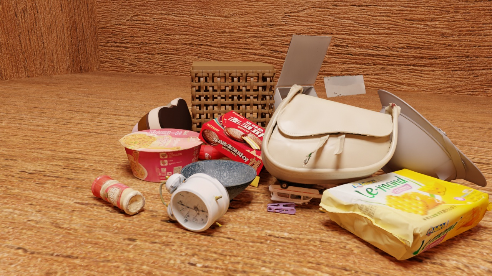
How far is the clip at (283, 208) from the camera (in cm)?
61.6
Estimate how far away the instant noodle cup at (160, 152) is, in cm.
77.3
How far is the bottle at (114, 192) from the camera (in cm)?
60.8
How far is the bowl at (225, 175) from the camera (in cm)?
64.1
